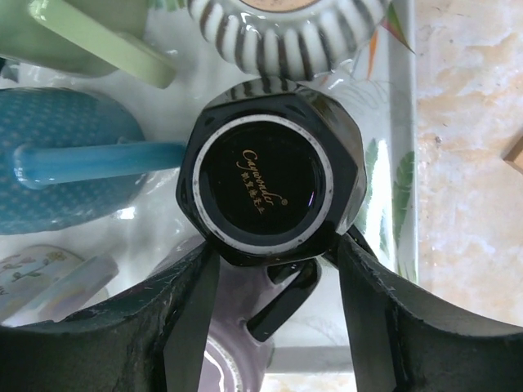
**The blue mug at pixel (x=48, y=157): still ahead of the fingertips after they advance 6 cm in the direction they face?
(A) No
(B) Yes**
A

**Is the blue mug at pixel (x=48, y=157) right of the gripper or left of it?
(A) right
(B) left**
B

